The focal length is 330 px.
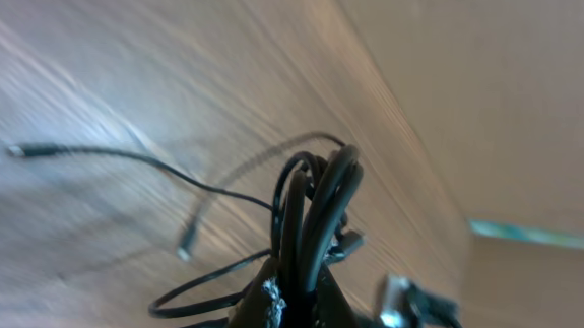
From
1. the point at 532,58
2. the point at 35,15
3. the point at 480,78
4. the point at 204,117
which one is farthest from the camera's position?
the point at 480,78

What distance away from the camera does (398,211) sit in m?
0.673

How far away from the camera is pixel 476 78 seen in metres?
0.552

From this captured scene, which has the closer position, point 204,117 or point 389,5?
point 204,117

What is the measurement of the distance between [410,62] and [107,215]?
52.5 centimetres

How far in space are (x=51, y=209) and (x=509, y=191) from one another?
2.835ft

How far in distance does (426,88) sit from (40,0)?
0.574 m

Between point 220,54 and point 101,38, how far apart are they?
12.5 centimetres

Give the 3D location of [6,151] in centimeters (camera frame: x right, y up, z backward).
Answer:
(-21.9, 0.9, -25.9)

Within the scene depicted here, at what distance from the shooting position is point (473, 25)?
1.578ft

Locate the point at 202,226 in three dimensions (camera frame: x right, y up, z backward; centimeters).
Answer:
(-9.9, -7.0, -37.1)

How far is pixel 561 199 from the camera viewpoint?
0.708m

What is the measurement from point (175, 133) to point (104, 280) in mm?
153

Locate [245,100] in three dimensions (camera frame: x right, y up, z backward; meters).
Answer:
(-0.058, 0.080, -0.412)

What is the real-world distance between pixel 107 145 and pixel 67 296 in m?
0.133

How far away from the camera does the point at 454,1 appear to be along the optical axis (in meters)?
0.464

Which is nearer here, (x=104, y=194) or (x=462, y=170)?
(x=104, y=194)

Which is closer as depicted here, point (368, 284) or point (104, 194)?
point (104, 194)

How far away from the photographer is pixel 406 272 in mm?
695

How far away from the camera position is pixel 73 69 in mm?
288

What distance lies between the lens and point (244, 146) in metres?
0.410

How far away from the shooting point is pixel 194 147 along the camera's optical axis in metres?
0.366

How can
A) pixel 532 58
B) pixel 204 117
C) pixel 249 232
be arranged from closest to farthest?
pixel 204 117
pixel 249 232
pixel 532 58
